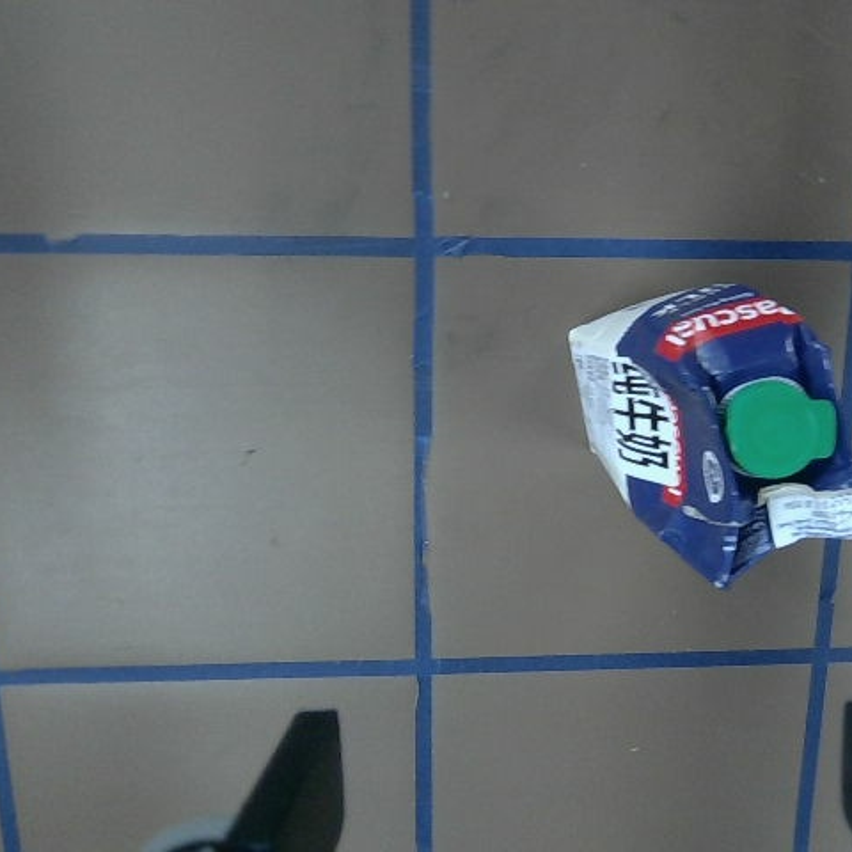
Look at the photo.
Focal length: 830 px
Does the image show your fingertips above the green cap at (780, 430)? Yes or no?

no

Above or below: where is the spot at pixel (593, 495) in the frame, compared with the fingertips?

above

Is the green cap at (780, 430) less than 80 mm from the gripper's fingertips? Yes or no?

no

